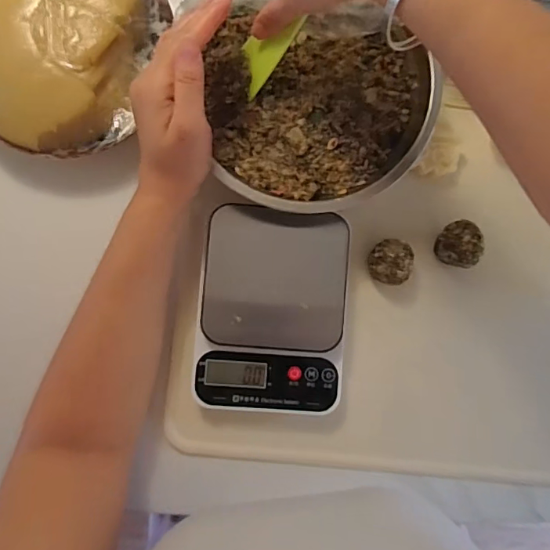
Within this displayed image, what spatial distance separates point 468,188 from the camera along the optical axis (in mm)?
443

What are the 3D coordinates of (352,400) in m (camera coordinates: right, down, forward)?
(0.071, 0.115, 0.425)

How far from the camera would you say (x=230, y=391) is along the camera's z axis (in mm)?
403

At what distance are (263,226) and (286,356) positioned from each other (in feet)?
0.381

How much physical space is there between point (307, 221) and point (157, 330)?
159 millimetres

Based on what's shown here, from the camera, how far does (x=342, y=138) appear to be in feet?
1.291

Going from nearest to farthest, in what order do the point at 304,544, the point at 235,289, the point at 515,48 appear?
the point at 515,48 < the point at 304,544 < the point at 235,289

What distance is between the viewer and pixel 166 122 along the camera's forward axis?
32.5 cm

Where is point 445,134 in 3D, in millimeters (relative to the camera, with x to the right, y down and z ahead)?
(160, -132, 443)

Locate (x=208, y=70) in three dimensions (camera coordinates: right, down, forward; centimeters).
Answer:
(-5.6, -17.0, 39.0)

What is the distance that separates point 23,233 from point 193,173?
298 mm

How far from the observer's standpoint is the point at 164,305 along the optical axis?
1.267 ft

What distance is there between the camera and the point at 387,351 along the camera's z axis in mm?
431

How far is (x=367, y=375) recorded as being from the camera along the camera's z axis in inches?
16.86

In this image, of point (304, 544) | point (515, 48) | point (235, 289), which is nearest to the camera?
point (515, 48)

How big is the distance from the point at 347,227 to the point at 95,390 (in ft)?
0.799

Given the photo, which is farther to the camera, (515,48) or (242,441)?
(242,441)

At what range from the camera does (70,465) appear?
0.325 metres

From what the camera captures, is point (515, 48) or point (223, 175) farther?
point (223, 175)

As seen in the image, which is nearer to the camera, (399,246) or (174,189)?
(174,189)

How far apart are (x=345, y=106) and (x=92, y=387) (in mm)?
305

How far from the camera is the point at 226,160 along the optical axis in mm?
387

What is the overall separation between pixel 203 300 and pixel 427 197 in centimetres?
23.0
